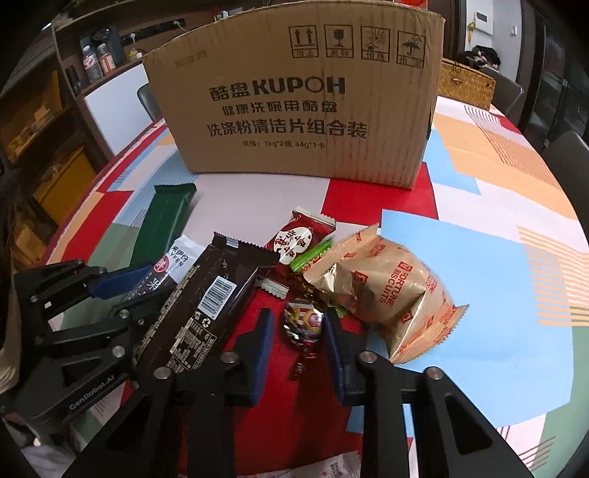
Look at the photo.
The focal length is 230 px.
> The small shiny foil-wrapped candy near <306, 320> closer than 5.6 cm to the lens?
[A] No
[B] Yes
A
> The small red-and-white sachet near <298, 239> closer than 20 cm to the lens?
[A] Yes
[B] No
A
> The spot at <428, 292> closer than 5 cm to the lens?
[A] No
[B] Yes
A
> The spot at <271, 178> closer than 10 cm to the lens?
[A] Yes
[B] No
B
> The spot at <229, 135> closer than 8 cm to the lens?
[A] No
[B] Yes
A
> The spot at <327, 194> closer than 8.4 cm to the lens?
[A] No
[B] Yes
A
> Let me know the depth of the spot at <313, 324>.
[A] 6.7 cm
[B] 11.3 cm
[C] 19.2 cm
B
